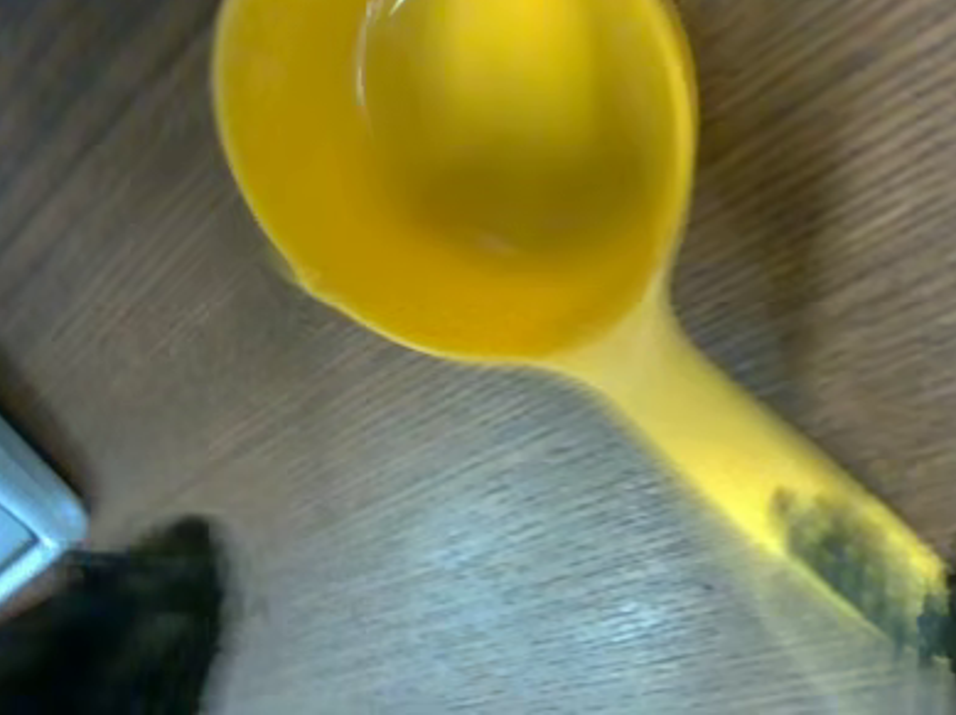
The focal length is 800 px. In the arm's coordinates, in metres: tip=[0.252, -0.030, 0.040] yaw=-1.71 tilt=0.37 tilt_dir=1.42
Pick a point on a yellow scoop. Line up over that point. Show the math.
Yellow scoop: pixel (458, 77)
Where the gripper would land: (704, 359)
Error right in the picture ≈ -0.041 m
Error up in the picture ≈ 0.047 m
Picture right, in the arm's axes = (cos(yaw), sin(yaw)) = (cos(-1.71), sin(-1.71)) = (-0.139, -0.990)
Picture up, in the arm's axes = (-sin(yaw), cos(yaw)) = (0.990, -0.139)
Move = error right × picture right + error up × picture up = -0.041 × (-0.139, -0.990) + 0.047 × (0.990, -0.139) = (0.052, 0.034) m
New position = tip + move = (0.252, -0.030) + (0.052, 0.034) = (0.304, 0.004) m
Distance to move = √(0.052² + 0.034²) = 0.062 m
Lined up already (within 0.02 m)? 0.062 ≥ 0.02, so no
